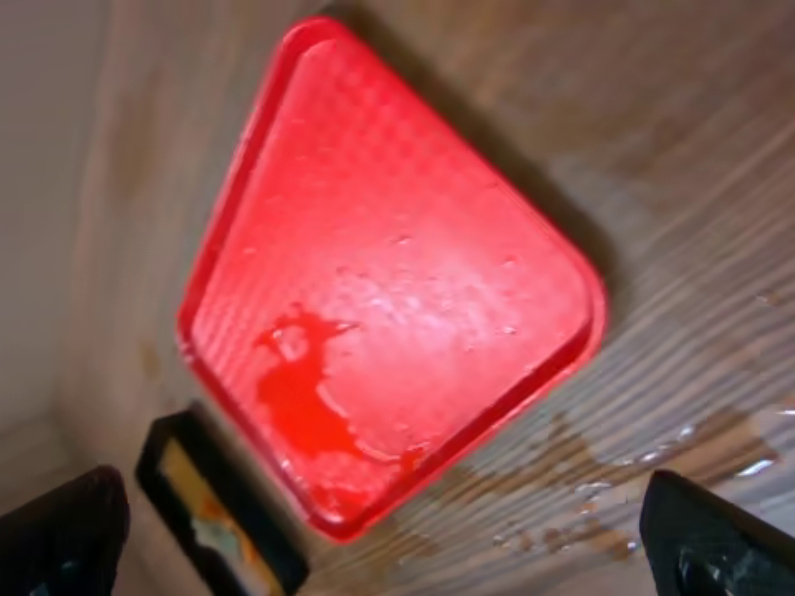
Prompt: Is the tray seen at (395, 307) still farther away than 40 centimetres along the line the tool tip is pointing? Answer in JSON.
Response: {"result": false}

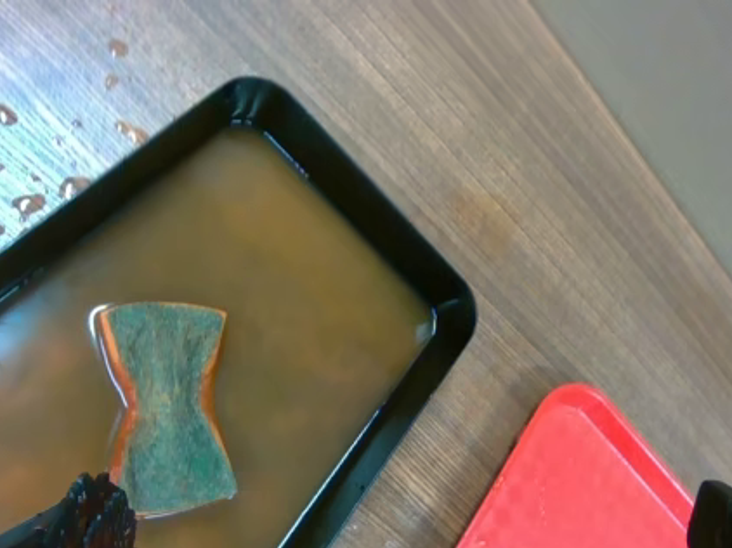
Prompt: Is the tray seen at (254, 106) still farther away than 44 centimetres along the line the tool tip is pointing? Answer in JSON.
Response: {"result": false}

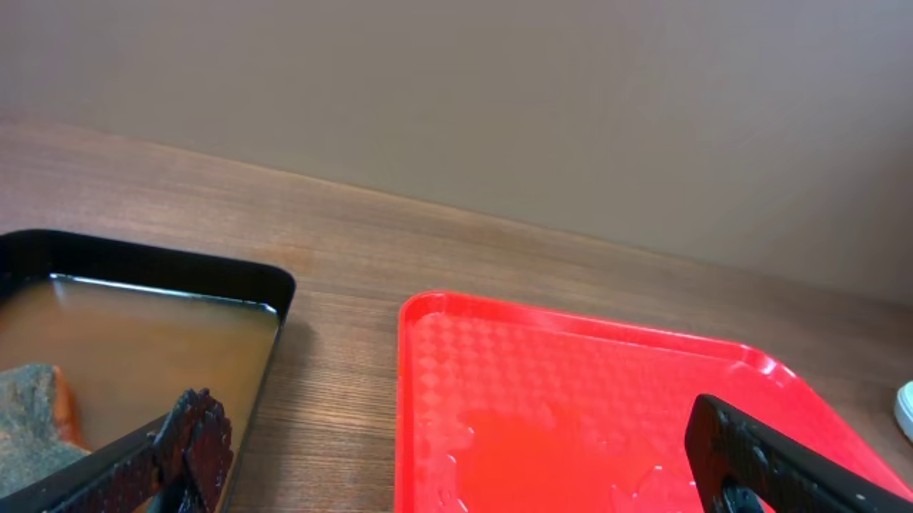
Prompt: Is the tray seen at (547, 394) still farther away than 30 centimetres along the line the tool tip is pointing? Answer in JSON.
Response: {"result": false}

